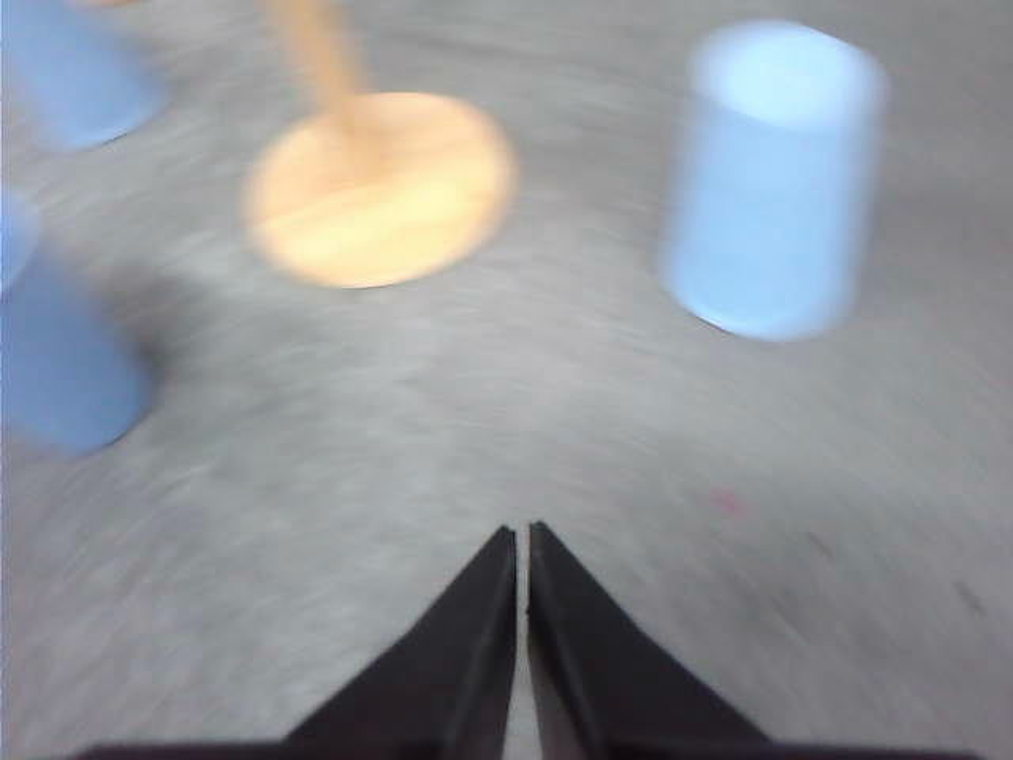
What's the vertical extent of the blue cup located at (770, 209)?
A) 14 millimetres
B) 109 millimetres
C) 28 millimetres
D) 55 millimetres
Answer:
B)
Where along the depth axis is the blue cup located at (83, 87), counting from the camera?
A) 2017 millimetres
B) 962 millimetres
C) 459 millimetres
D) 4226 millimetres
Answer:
C)
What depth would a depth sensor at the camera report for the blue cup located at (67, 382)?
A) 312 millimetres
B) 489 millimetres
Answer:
A)
